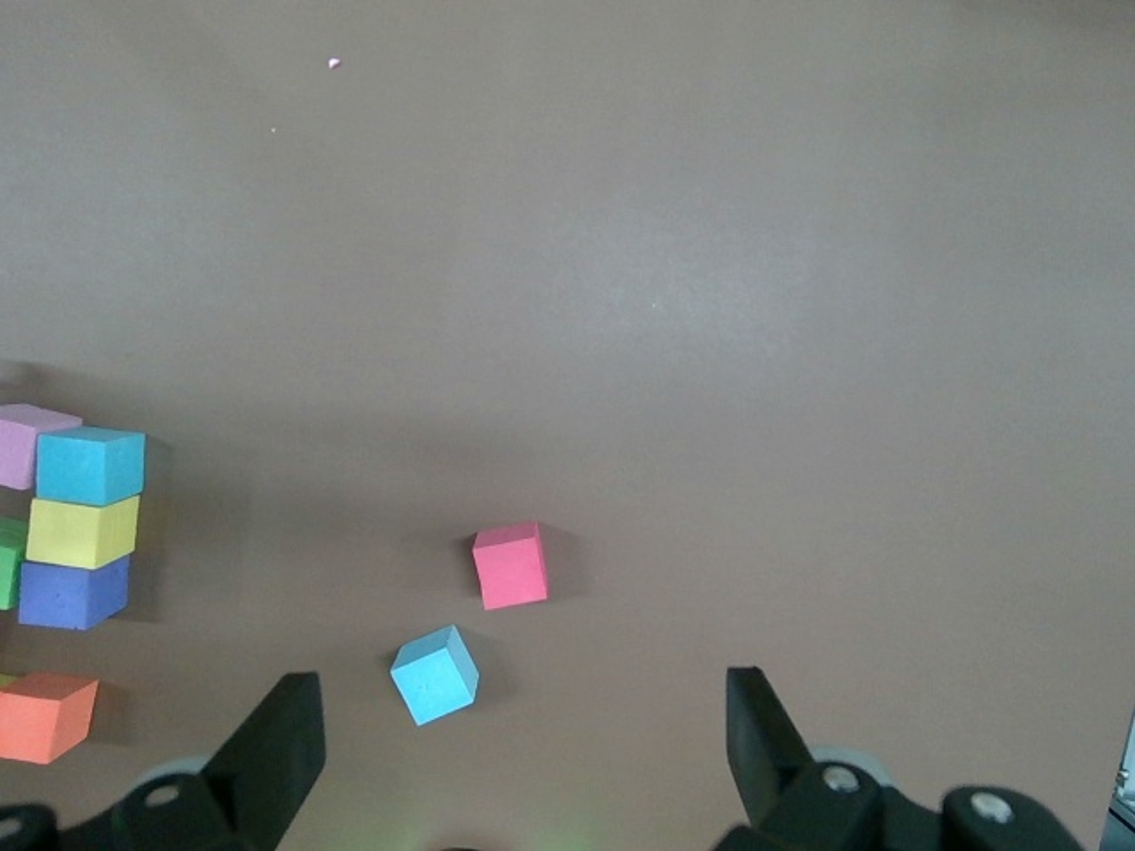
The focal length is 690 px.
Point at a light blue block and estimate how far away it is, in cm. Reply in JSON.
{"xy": [89, 465], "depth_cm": 60.3}
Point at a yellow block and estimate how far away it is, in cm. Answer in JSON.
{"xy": [77, 536], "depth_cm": 60.7}
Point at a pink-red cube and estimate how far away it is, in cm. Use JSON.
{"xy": [506, 554], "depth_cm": 62.3}
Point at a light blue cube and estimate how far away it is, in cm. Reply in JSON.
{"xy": [435, 674], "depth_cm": 63.6}
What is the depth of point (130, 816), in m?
0.099
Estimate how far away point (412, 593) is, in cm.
68.9
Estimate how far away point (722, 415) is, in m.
0.671
